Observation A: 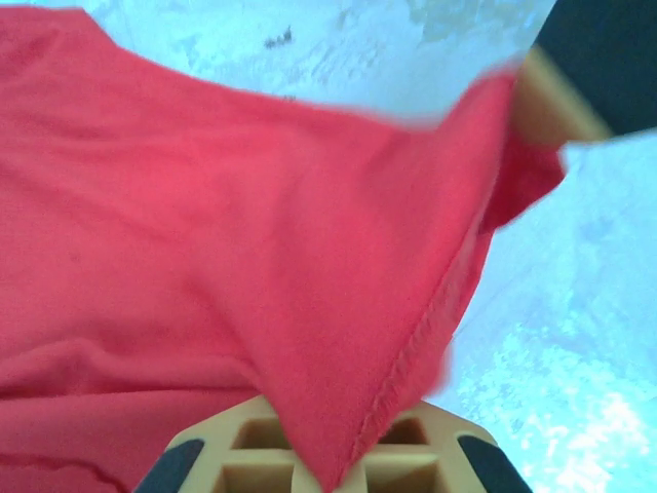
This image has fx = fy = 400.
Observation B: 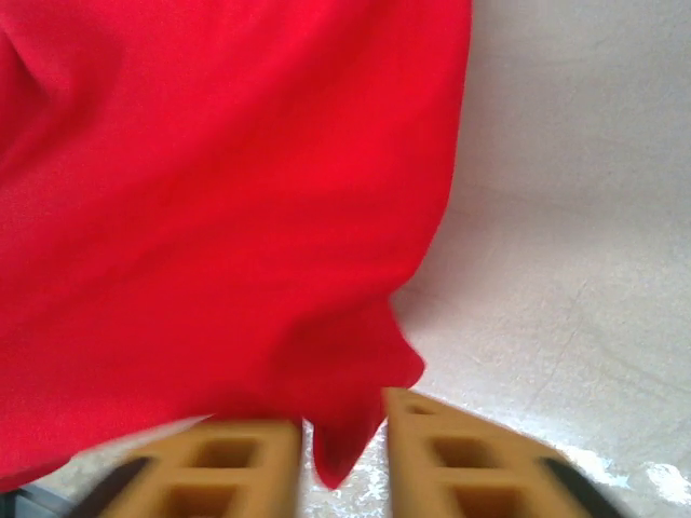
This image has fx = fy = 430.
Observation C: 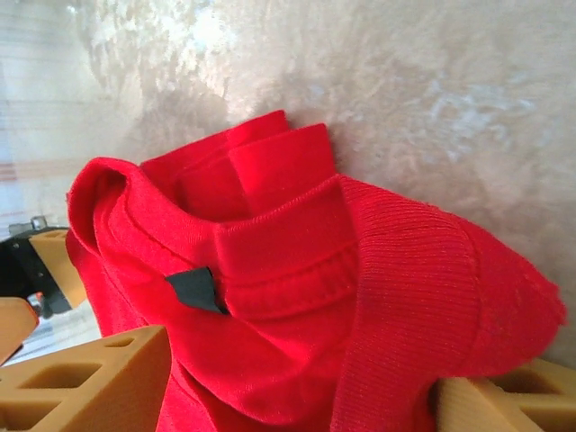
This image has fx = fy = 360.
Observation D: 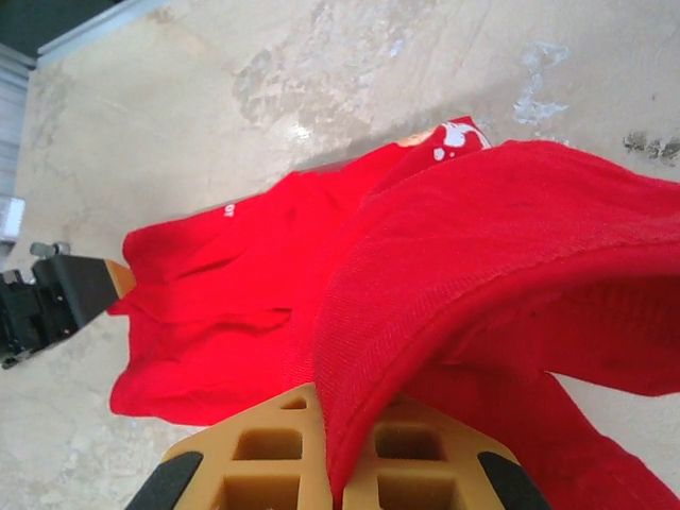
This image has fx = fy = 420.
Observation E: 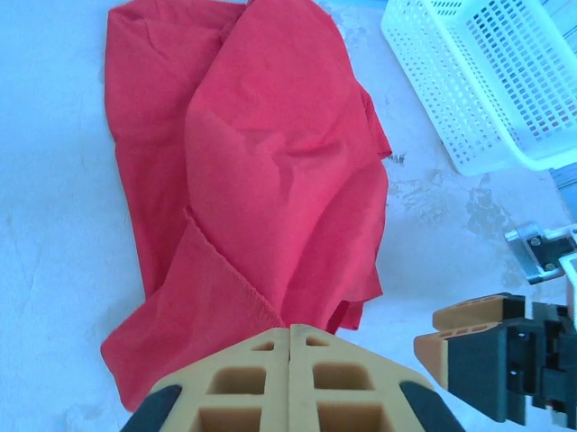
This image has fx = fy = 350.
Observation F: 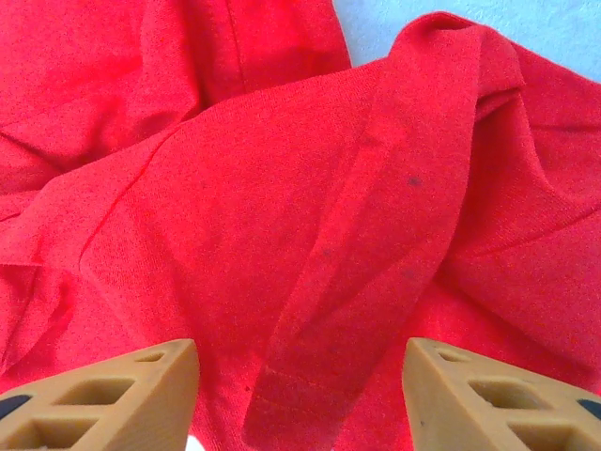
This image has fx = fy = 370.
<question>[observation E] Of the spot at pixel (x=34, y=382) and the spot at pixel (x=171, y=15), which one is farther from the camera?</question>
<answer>The spot at pixel (x=171, y=15)</answer>
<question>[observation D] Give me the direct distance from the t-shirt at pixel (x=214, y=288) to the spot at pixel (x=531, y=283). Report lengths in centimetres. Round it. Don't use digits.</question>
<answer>Thirty-four centimetres</answer>
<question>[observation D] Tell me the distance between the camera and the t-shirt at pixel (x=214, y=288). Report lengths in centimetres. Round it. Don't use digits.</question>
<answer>Thirty-seven centimetres</answer>
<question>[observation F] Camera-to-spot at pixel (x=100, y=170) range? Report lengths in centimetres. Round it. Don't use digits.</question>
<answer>Eleven centimetres</answer>
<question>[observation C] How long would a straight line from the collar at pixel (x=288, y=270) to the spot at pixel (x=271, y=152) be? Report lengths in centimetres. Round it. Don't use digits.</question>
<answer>Three centimetres</answer>
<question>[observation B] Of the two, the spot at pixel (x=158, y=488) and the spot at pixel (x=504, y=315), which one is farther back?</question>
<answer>The spot at pixel (x=504, y=315)</answer>
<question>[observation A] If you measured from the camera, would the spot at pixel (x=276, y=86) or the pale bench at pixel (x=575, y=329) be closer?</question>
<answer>The pale bench at pixel (x=575, y=329)</answer>
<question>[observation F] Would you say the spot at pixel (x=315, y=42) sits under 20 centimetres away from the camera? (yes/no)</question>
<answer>Yes</answer>
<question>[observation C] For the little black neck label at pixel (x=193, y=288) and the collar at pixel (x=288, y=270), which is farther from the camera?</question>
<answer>The little black neck label</answer>
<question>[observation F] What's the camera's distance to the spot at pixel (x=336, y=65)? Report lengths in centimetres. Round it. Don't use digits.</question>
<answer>Thirteen centimetres</answer>
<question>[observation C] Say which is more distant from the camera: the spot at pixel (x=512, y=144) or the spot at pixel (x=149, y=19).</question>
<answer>The spot at pixel (x=149, y=19)</answer>
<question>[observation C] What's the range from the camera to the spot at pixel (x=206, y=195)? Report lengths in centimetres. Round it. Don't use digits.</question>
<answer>Thirteen centimetres</answer>
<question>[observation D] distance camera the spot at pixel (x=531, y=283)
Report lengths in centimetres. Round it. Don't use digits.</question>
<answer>Six centimetres</answer>
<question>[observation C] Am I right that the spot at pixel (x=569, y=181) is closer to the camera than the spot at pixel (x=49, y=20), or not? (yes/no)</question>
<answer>Yes</answer>
